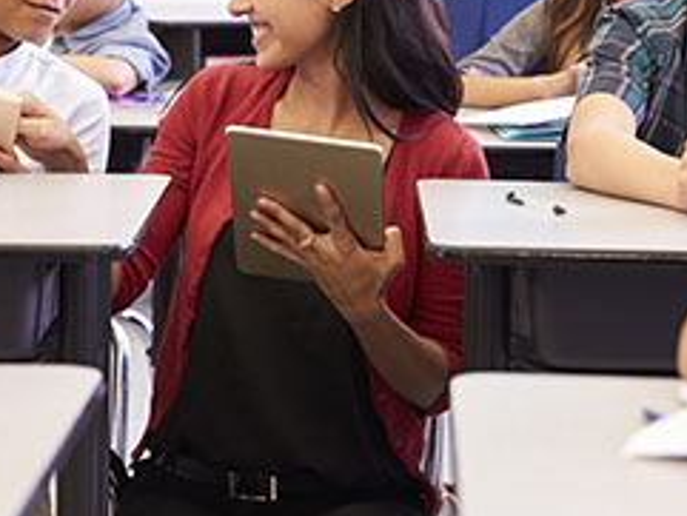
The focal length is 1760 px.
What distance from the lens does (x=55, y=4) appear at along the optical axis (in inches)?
106

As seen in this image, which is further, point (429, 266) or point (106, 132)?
point (106, 132)

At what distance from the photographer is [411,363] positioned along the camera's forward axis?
1905 millimetres

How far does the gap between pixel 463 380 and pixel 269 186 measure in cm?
71

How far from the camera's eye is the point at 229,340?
196 centimetres

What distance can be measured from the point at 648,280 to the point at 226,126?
54 centimetres

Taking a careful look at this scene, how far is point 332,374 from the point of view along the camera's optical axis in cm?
194

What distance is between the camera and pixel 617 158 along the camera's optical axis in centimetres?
209

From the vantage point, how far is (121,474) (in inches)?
79.0

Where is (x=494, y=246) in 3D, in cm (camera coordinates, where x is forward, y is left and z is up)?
(175, -15, 1)

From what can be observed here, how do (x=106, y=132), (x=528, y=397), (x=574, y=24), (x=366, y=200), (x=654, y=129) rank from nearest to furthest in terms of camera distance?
(x=528, y=397) < (x=366, y=200) < (x=654, y=129) < (x=106, y=132) < (x=574, y=24)

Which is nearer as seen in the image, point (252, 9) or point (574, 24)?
point (252, 9)

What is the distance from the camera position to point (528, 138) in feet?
9.57

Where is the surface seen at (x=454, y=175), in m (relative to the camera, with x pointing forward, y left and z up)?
(2.15, -0.14, 0.10)

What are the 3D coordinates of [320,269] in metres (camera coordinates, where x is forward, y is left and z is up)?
(1.86, 0.02, -0.01)

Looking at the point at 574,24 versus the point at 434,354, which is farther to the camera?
the point at 574,24

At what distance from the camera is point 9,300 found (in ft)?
6.01

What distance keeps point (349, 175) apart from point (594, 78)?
1.69ft

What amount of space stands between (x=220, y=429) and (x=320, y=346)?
14cm

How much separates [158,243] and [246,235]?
207 mm

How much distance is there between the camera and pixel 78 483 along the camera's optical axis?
186 cm

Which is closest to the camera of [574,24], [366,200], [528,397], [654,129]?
[528,397]

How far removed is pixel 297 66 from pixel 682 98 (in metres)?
0.49
